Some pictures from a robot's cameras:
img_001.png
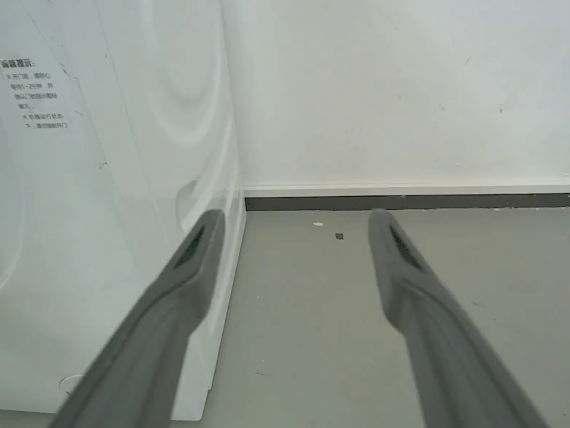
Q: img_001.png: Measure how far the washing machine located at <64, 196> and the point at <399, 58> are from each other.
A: Around 0.635 m.
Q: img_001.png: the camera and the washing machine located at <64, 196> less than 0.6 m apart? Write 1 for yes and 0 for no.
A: 1
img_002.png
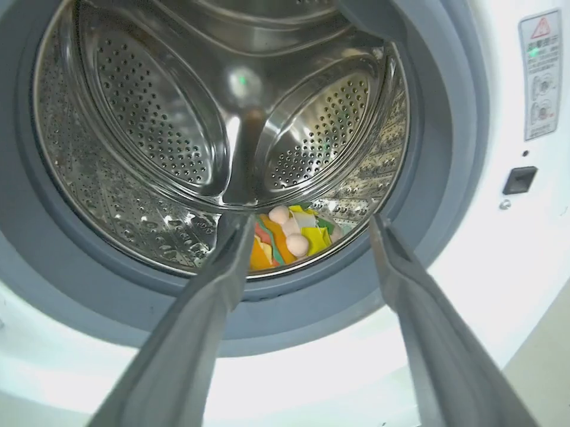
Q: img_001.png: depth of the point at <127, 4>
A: It's 0.287 m away.
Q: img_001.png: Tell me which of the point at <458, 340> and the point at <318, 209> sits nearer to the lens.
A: It's the point at <458, 340>.
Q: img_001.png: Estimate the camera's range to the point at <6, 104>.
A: Close to 0.233 m.
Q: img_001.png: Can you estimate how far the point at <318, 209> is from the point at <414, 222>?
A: My estimate is 0.225 m.
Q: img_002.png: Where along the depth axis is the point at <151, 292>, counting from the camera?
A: 0.295 m.
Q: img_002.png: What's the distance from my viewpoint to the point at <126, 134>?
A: Roughly 0.531 m from the viewpoint.
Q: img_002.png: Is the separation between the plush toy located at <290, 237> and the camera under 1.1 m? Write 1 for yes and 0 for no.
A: 1
